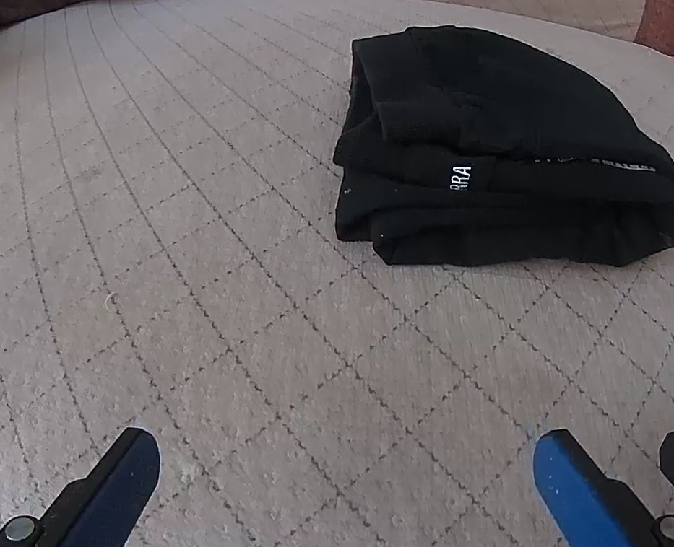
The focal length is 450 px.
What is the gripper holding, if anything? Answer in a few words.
Nothing

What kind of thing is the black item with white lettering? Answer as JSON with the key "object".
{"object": "folded garment"}

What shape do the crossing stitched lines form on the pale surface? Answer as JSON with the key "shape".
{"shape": "diamond"}

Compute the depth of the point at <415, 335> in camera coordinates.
17.9 centimetres.

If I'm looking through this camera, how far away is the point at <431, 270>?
20.1 centimetres.

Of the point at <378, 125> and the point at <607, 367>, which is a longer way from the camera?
The point at <378, 125>.

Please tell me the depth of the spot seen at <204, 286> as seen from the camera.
19.5 centimetres.

